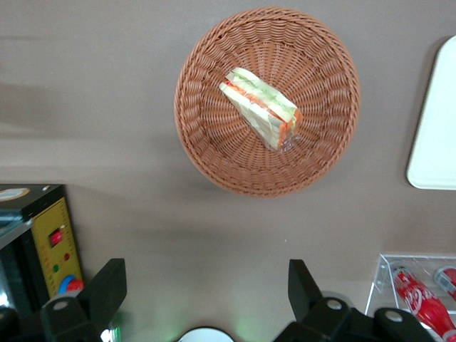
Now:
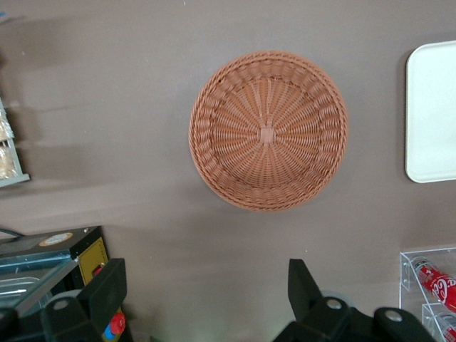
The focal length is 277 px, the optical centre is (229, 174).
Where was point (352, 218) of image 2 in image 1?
[339, 214]
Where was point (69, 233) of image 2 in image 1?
[25, 189]
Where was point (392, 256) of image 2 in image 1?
[371, 256]
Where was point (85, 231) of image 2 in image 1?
[44, 189]
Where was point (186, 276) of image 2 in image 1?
[154, 250]
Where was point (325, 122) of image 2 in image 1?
[333, 106]
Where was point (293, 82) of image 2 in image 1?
[305, 53]
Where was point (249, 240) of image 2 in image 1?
[227, 221]
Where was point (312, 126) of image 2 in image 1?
[317, 108]
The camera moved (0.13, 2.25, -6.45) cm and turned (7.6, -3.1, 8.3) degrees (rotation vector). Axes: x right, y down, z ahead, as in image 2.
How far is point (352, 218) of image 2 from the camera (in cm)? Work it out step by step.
In image 1: (339, 214)
Lens distortion: small
With the camera's turn undone = (339, 214) rotated by (-7.6, 3.1, -8.3) degrees = (367, 235)
Parallax in y = 235 - 218 = 17 px
Pixels from centre = 235 - 174 = 61 px
Depth = (focal length * move down - pixels from centre * move ahead) / parallax = (277 * 2.25 - 61 * (-6.45)) / 17 = (623.25 - (-393.45)) / 17 = 1016.7 / 17 = 59.8 cm
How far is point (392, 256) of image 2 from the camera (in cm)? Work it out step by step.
In image 1: (371, 256)
Lens distortion: small
With the camera's turn undone = (371, 256) rotated by (-7.6, 3.1, -8.3) degrees = (412, 276)
Parallax in x = 412 - 392 = 20 px
Pixels from centre = 412 - 229 = 183 px
Depth = (focal length * move right - pixels from centre * move ahead) / parallax = (277 * 0.13 - 183 * (-6.45)) / 20 = (36.01 - (-1180.35)) / 20 = 1216.36 / 20 = 60.8 cm
